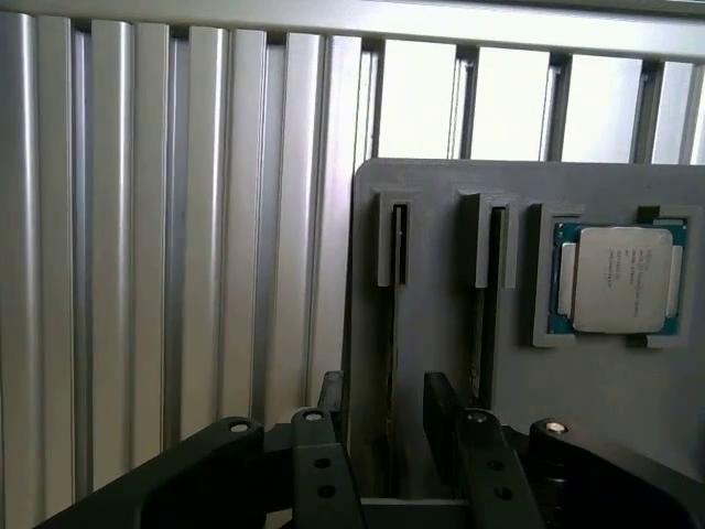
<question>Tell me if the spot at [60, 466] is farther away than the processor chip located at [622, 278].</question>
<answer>Yes</answer>
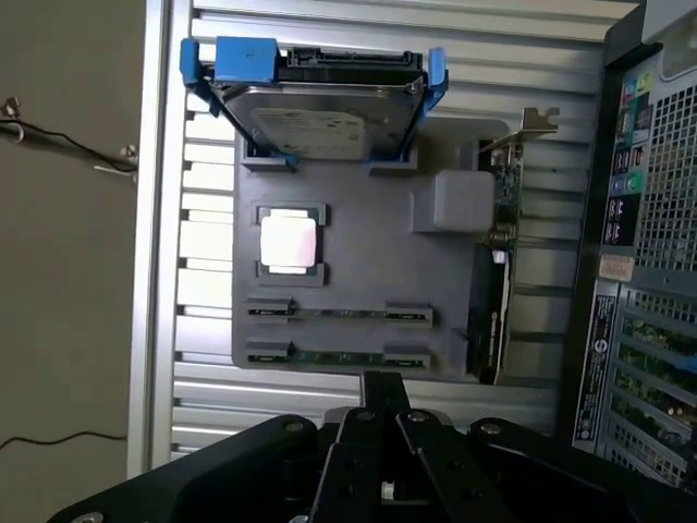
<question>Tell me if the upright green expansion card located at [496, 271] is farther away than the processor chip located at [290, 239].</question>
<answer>No</answer>
